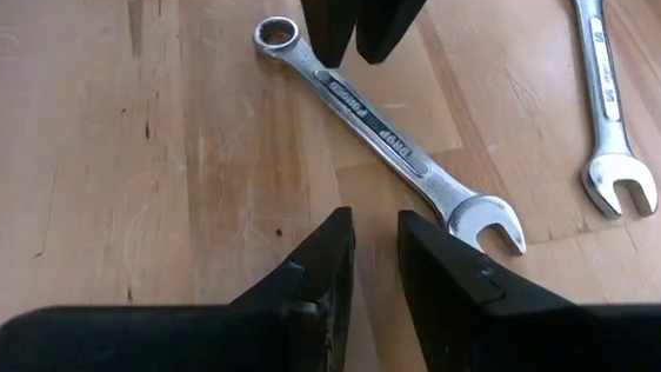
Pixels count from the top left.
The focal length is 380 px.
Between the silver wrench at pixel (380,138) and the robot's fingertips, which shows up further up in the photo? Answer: the silver wrench at pixel (380,138)
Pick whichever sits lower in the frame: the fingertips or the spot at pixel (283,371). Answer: the spot at pixel (283,371)
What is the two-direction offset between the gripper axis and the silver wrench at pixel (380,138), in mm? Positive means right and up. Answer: (1, 23)
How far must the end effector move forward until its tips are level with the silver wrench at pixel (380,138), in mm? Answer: 14
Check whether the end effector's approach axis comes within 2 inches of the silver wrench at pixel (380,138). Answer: yes
